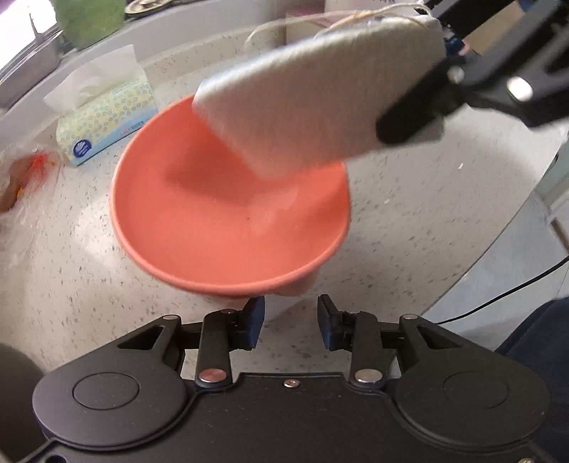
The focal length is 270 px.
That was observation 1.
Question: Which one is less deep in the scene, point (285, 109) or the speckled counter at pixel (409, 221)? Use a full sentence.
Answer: Out of point (285, 109) and the speckled counter at pixel (409, 221), closest to the camera is point (285, 109).

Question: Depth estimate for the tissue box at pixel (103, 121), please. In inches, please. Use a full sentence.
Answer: The tissue box at pixel (103, 121) has a depth from the camera of 9.0 inches.

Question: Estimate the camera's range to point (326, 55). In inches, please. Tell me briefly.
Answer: From the lens, point (326, 55) is about 3.3 inches away.

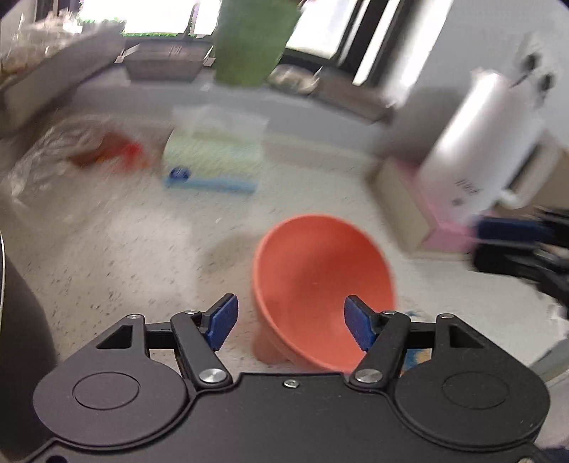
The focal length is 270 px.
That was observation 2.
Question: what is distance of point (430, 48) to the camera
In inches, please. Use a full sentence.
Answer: From the look of it, point (430, 48) is 12.0 inches from the camera.

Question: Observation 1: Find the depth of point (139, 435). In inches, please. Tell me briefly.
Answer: Looking through the camera, point (139, 435) is about 1.4 inches away.

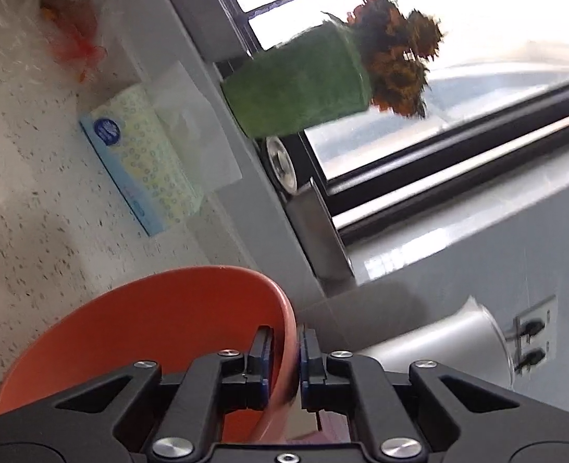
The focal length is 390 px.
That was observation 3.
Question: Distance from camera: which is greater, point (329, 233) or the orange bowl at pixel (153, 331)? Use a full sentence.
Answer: Between point (329, 233) and the orange bowl at pixel (153, 331), the greater distance from the camera belongs to point (329, 233).

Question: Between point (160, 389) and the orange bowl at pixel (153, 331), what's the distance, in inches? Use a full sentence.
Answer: distance from point (160, 389) to the orange bowl at pixel (153, 331) is roughly 3.8 inches

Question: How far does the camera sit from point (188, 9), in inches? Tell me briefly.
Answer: From the lens, point (188, 9) is about 14.5 inches away.

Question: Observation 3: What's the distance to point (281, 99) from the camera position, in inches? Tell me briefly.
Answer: The distance between the lens and point (281, 99) is 16.7 inches.

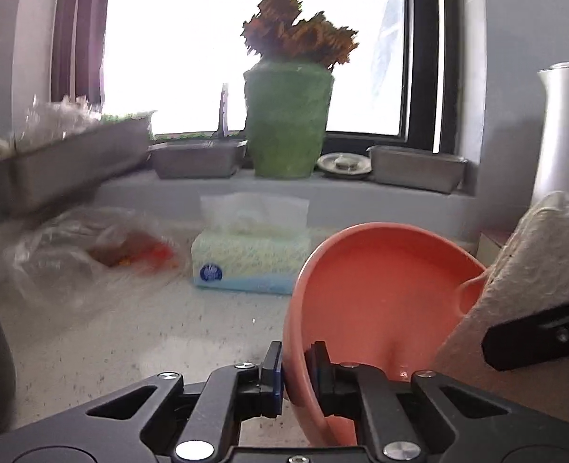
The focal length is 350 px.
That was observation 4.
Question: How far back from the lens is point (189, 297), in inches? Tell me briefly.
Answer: Measured from the camera, point (189, 297) is 15.0 inches away.

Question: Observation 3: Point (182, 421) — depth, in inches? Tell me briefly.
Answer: The camera is separated from point (182, 421) by 2.7 inches.

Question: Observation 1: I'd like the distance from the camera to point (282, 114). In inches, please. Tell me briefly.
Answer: The camera is separated from point (282, 114) by 4.1 inches.

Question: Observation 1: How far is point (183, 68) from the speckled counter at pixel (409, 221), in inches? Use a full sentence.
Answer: The distance separating point (183, 68) and the speckled counter at pixel (409, 221) is roughly 14.5 inches.

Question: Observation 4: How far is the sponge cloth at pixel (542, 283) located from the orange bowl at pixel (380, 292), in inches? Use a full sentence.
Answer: Measured point to point, the sponge cloth at pixel (542, 283) and the orange bowl at pixel (380, 292) are 3.6 inches apart.

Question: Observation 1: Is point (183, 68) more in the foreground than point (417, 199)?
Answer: no

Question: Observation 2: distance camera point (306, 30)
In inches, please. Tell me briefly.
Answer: The range from the camera to point (306, 30) is 18.0 inches.

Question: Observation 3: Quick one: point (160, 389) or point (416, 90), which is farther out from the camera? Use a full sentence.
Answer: Checking point (416, 90) against point (160, 389), the farther from the camera turns out to be point (416, 90).

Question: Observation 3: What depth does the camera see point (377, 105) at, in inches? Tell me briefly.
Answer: The camera depth at point (377, 105) is 18.1 inches.

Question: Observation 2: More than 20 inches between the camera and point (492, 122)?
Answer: no

